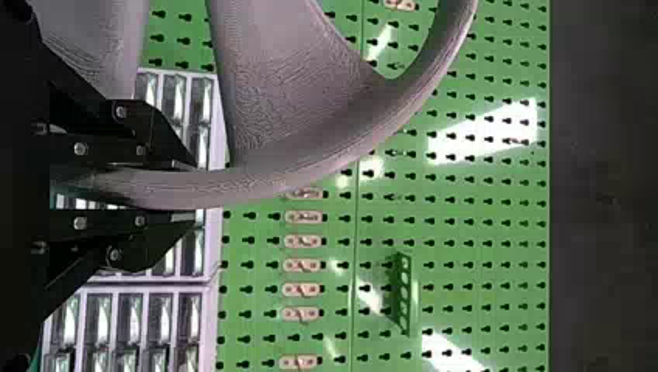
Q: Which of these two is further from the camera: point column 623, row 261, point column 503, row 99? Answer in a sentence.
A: Between point column 623, row 261 and point column 503, row 99, the greater distance from the camera belongs to point column 623, row 261.
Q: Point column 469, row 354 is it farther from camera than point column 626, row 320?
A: no
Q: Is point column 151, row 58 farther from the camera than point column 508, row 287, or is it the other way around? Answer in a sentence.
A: For point column 151, row 58 versus point column 508, row 287, the deeper object is point column 508, row 287.
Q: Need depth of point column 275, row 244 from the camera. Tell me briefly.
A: The depth of point column 275, row 244 is 683 millimeters.
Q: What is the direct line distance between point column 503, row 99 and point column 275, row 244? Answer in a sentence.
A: The distance from point column 503, row 99 to point column 275, row 244 is 634 millimeters.
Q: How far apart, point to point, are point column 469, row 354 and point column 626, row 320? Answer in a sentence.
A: A straight line from point column 469, row 354 to point column 626, row 320 would be 524 millimeters long.
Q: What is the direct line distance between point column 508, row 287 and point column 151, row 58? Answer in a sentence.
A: The distance from point column 508, row 287 to point column 151, row 58 is 920 millimeters.
